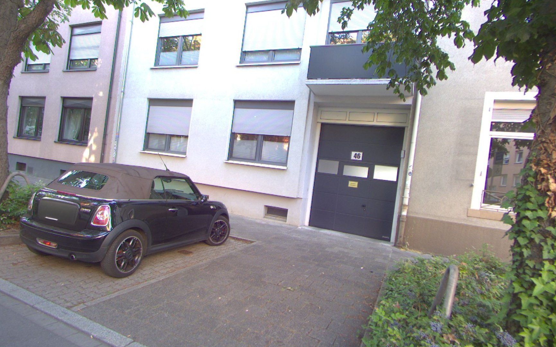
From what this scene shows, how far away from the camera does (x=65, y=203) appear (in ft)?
12.6

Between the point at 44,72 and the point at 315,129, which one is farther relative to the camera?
the point at 44,72

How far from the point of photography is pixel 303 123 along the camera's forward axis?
29.9ft

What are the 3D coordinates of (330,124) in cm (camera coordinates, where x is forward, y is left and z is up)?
(952, -156, 140)

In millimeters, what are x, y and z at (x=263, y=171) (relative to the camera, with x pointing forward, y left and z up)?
(9562, 449, 70)

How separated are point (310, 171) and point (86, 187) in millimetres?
6409

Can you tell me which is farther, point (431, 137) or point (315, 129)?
point (315, 129)

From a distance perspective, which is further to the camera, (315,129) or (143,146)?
(143,146)

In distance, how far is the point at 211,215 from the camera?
5.93 meters

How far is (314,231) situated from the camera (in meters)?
8.75

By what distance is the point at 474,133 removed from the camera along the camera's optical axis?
24.8 ft

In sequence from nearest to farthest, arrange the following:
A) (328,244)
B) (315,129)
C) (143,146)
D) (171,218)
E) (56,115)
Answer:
(171,218) < (328,244) < (315,129) < (143,146) < (56,115)

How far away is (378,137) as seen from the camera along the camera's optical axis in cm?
902

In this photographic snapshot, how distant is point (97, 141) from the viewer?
12515mm

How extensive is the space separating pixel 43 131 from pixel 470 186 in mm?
16435

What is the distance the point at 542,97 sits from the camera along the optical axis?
237 cm

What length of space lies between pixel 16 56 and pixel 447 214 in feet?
29.5

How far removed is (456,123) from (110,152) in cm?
1162

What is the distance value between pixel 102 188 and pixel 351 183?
6735 millimetres

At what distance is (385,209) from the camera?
8.80 m

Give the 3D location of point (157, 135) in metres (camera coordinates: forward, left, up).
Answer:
(11.57, 4.41, 1.33)

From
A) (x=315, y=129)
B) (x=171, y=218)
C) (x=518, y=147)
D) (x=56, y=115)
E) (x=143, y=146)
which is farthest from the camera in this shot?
(x=56, y=115)

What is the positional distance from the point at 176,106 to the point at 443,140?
8.43 meters
